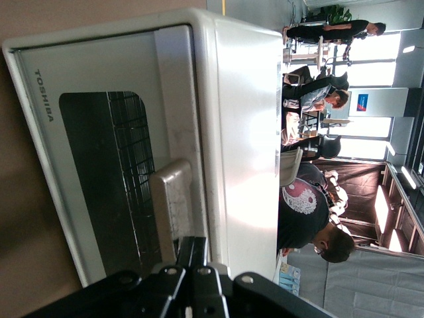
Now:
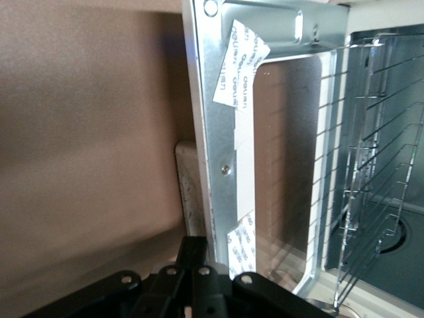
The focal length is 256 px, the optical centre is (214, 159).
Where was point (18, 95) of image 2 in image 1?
out of view
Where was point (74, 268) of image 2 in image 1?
out of view
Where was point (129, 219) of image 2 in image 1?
out of view
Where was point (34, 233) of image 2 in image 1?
out of view
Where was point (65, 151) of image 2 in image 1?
out of view
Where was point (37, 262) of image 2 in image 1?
out of view
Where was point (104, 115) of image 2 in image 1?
out of view
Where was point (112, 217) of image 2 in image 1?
out of view
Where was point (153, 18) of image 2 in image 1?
out of view
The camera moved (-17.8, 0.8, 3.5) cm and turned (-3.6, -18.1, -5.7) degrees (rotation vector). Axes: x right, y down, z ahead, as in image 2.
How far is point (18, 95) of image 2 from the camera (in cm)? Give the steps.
Same point in image 1: out of view, so can't triangulate
Depth ≈ 9.6 cm
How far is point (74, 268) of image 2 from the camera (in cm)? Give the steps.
Same point in image 1: out of view, so can't triangulate
Depth ≈ 12.5 cm
